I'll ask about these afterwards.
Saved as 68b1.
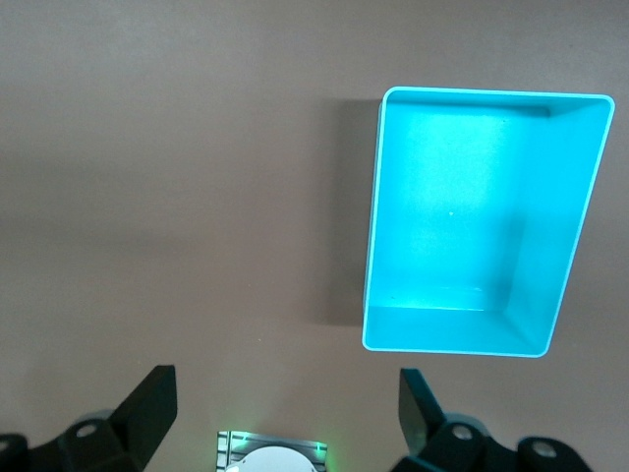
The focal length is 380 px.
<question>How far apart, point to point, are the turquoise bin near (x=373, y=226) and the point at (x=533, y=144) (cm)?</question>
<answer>26 cm.</answer>
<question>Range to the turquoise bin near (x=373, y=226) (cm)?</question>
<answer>44 cm.</answer>
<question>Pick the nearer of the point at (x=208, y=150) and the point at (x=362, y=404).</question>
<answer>The point at (x=208, y=150).</answer>
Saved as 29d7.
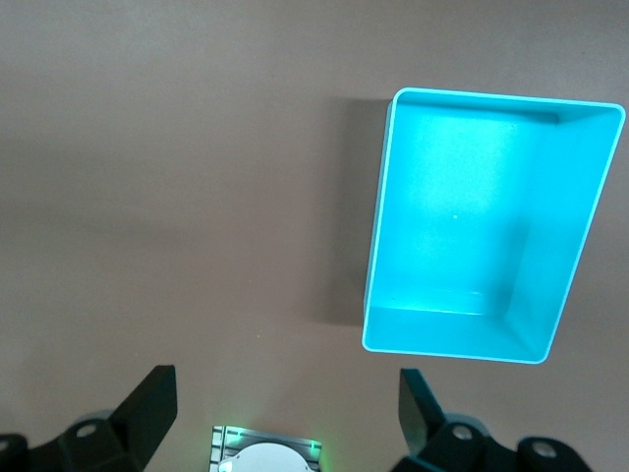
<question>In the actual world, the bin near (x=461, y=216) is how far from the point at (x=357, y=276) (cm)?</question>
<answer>17 cm.</answer>
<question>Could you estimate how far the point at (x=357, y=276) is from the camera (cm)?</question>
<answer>57 cm.</answer>
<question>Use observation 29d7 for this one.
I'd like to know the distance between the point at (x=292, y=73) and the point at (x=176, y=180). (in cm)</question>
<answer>22 cm.</answer>
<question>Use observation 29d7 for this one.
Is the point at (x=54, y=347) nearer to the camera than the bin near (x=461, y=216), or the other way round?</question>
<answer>The bin near (x=461, y=216).</answer>
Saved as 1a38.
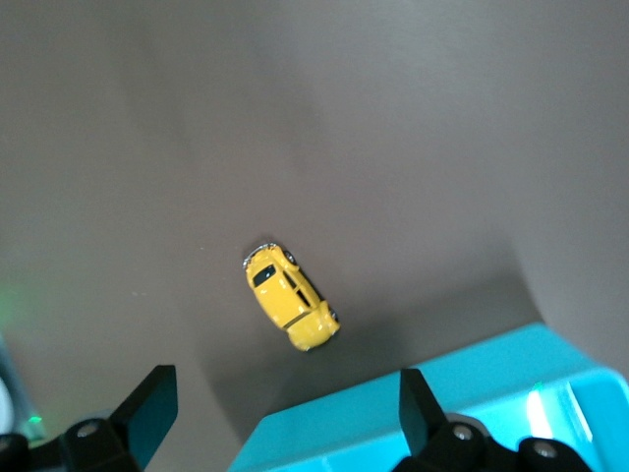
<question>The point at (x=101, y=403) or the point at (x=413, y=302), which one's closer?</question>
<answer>The point at (x=413, y=302).</answer>
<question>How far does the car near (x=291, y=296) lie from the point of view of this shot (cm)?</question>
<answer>34 cm.</answer>
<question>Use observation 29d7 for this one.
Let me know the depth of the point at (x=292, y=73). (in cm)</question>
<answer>49 cm.</answer>
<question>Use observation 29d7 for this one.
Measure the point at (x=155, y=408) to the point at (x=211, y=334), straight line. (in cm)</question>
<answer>51 cm.</answer>
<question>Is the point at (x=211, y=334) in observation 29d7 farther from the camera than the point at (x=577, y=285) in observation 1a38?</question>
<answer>Yes.</answer>
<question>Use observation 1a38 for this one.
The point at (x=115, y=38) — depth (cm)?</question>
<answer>36 cm.</answer>
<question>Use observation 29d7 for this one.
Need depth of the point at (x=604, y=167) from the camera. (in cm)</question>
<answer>40 cm.</answer>
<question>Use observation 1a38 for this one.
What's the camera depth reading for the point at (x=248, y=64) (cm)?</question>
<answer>34 cm.</answer>
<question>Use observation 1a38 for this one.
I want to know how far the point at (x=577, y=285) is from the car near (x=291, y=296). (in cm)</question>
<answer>25 cm.</answer>
